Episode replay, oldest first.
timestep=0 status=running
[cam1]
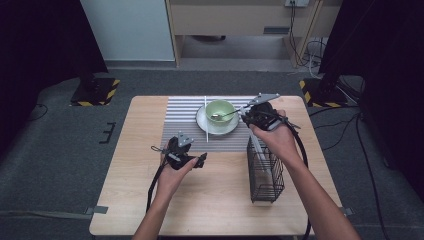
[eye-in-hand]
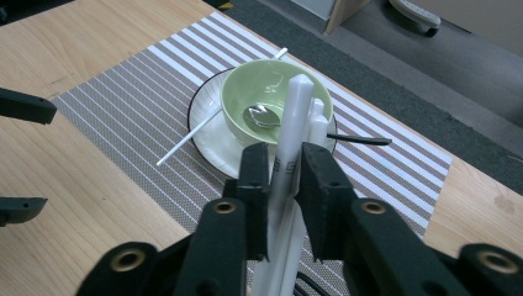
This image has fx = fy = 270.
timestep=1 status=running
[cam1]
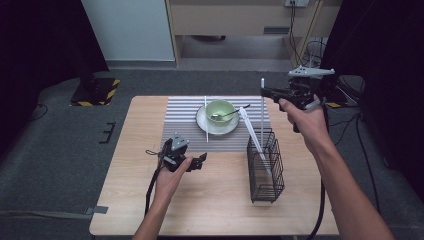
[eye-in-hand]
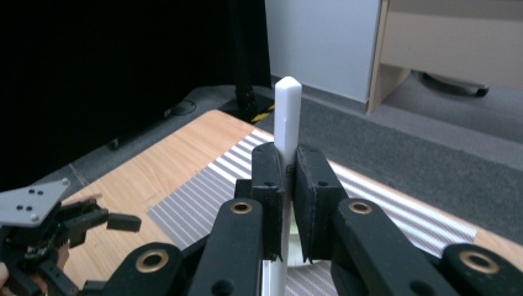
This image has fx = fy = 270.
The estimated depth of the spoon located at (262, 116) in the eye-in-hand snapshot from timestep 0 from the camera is 32.3 cm.
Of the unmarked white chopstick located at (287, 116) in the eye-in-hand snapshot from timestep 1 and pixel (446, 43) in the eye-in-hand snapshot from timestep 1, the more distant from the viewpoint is pixel (446, 43) in the eye-in-hand snapshot from timestep 1.
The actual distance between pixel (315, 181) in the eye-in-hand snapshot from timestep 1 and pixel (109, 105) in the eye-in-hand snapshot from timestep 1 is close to 161.3 cm.
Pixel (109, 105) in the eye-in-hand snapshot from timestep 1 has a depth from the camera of 143.9 cm.
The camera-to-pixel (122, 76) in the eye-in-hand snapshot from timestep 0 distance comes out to 37.0 cm.
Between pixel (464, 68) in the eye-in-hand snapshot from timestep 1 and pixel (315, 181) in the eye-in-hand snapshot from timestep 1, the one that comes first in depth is pixel (315, 181) in the eye-in-hand snapshot from timestep 1.
